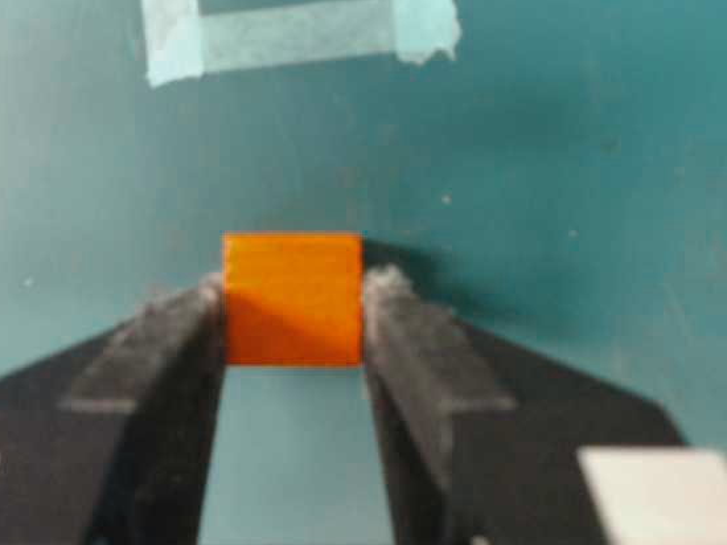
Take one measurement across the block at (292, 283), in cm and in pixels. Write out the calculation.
Actual size ≈ 2.4 cm
Edge pixels: (292, 234), (292, 367)
Apparent size = 367 − 234 = 133 px
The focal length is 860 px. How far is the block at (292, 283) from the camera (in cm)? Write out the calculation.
Depth = focal length × actual size / apparent size = 860 × 2.4 / 133 = 15.5 cm
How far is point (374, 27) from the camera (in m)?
0.174
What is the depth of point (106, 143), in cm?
17.8
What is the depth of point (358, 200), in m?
0.176
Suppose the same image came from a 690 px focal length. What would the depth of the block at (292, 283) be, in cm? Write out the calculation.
Depth = focal length × actual size / apparent size = 690 × 2.4 / 133 = 12.5 cm
